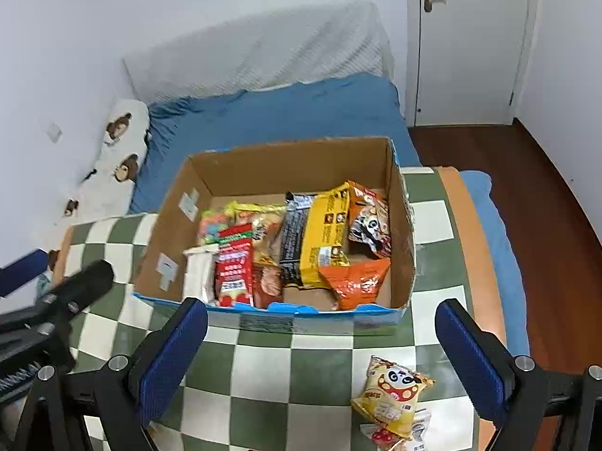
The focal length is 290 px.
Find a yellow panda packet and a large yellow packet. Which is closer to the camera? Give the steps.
Yellow panda packet: pixel (389, 396), depth ~ 26.6 cm
Large yellow packet: pixel (328, 212), depth ~ 40.8 cm
Compare the depths: 26.6 < 40.8
Closer: yellow panda packet
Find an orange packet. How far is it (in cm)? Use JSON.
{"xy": [355, 285], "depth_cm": 32.7}
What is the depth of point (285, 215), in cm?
44.5
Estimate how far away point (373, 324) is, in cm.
29.9
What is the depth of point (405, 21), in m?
1.30
